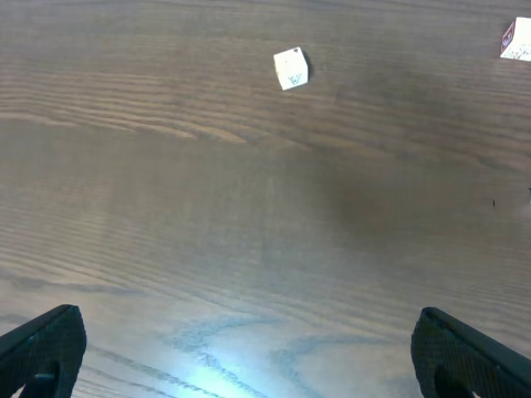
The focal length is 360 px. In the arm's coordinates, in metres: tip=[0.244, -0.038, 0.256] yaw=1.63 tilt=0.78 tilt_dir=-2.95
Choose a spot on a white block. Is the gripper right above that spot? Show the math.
White block: at (526, 34)
Going straight down, the gripper lands at: (280, 318)
Offset right in the picture ≈ 0.257 m
Offset up in the picture ≈ 0.275 m
Picture right, in the arm's axes = (cos(yaw), sin(yaw)) = (cos(1.63), sin(1.63)) = (-0.059, 0.998)
Picture up, in the arm's axes = (-sin(yaw), cos(yaw)) = (-0.998, -0.059)
Move = offset right × picture right + offset up × picture up = 0.257 × (-0.059, 0.998) + 0.275 × (-0.998, -0.059) = (-0.290, 0.240) m
New position = tip + move = (0.244, -0.038) + (-0.290, 0.240) = (-0.046, 0.202) m
Length of the move = √((-0.290)² + 0.240²) = 0.376 m
Lined up (within 0.02 m)? 0.376 ≥ 0.02, so no
